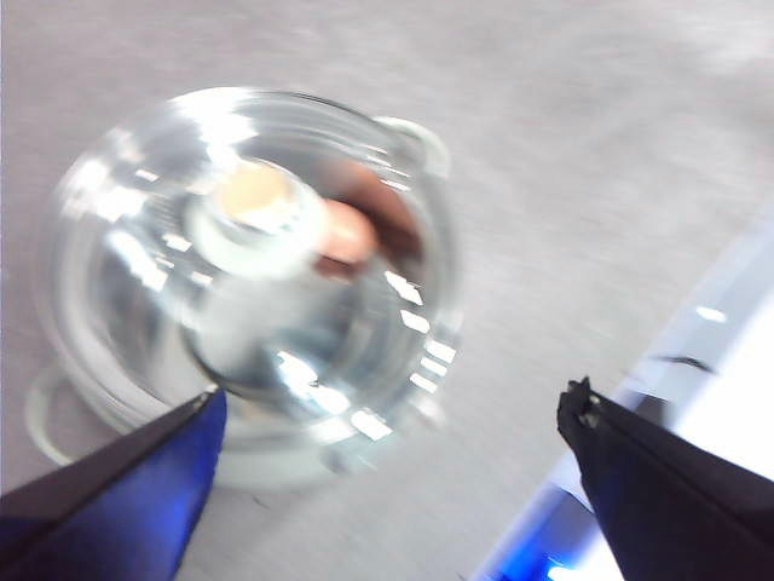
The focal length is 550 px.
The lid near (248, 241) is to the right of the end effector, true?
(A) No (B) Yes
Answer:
(A) No
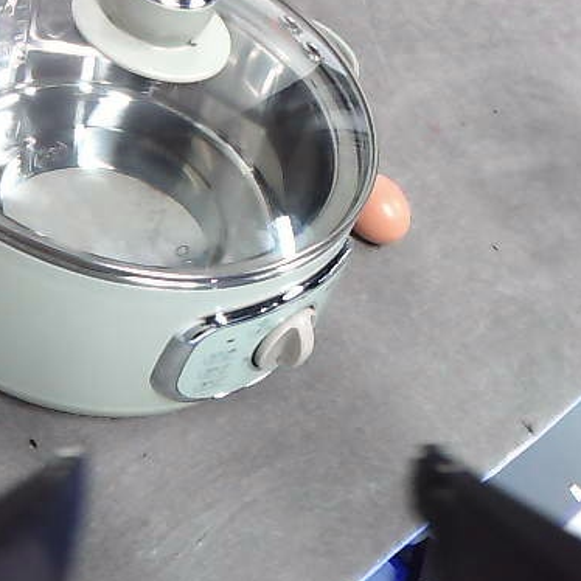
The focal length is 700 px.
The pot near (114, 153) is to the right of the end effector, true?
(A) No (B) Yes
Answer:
(A) No
